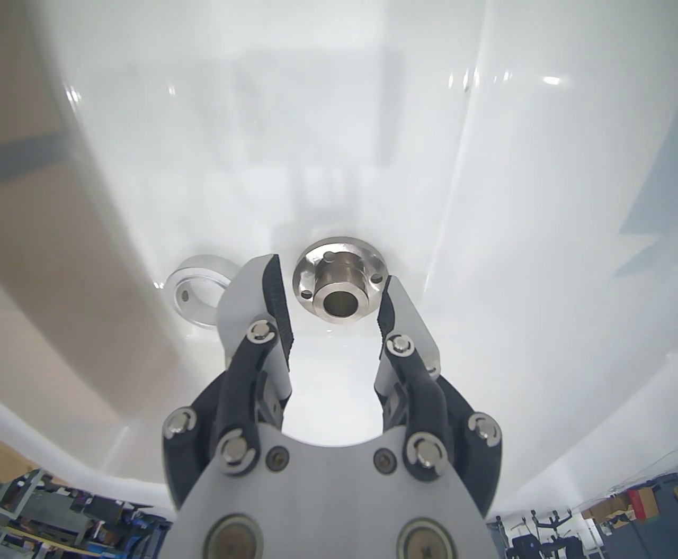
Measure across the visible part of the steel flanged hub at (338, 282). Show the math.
Real size ≈ 4.6 cm
Opposite edges: (326, 321), (352, 238)
Size in the image = √((352 − 326)² + (321 − 238)²) = 87 px
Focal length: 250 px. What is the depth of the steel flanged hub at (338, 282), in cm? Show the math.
Depth = focal length × real size ÷ size in the image = 250 × 4.6 ÷ 87 = 13.2 cm
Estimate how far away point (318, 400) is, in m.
0.227
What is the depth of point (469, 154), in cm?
11.2
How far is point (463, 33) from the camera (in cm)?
8.7
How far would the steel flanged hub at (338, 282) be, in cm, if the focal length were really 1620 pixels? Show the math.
Depth = focal length × real size ÷ size in the image = 1620 × 4.6 ÷ 87 = 85.7 cm
